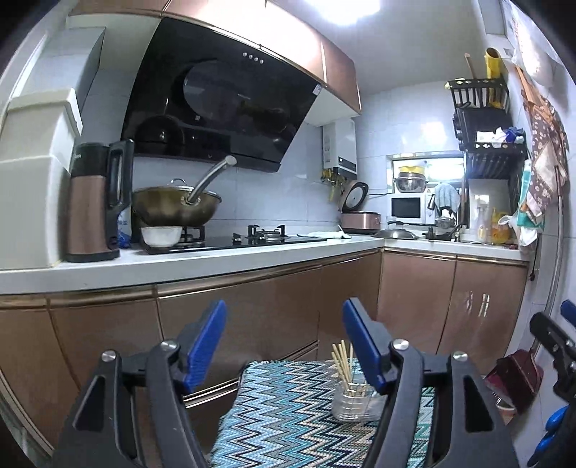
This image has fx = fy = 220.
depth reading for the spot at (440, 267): 94.8 centimetres
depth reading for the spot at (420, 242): 103.0 centimetres
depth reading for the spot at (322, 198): 167.9 centimetres
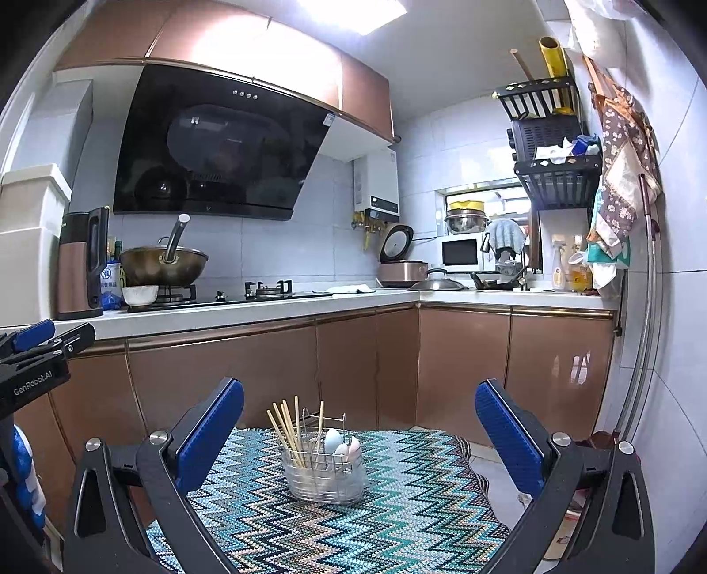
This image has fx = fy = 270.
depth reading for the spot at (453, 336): 115.8 centimetres
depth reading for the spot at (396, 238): 178.7 centimetres
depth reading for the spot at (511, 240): 125.0 centimetres
